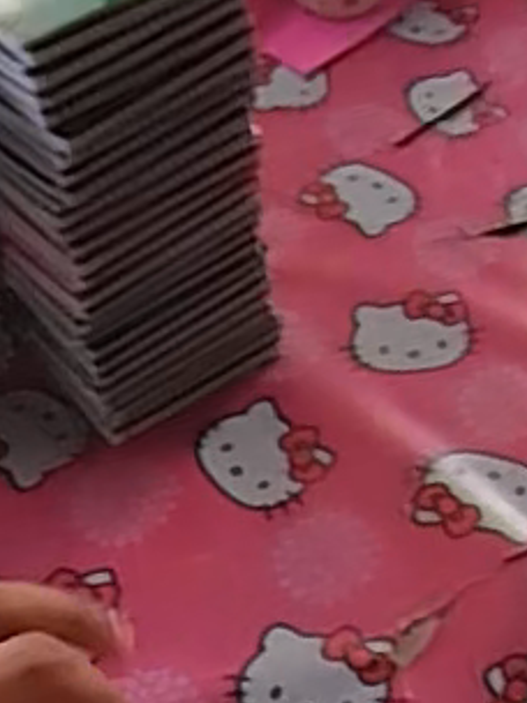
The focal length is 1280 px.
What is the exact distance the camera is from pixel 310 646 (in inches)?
28.00

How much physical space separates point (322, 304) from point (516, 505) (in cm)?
21.4

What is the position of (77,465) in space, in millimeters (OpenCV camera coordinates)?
(-116, 72, 819)

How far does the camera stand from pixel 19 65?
639mm

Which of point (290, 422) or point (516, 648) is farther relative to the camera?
point (290, 422)

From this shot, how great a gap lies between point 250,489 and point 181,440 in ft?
0.199

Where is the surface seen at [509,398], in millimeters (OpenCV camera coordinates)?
(161, 31, 832)

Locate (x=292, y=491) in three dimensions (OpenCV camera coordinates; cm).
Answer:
(1.8, 8.7, 79.4)

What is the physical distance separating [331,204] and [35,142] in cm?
34.7

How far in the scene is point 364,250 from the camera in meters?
0.941

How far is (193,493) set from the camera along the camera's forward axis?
2.620 ft

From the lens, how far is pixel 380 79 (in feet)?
3.529

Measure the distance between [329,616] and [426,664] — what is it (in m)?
0.064

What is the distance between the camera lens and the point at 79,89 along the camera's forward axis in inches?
25.63

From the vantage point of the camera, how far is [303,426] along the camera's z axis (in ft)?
2.720

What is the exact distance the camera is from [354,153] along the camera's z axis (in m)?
1.010

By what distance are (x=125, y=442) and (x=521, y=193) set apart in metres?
0.359

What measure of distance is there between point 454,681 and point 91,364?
0.283 m

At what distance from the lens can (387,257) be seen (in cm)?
93.4

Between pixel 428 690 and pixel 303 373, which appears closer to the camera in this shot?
pixel 428 690
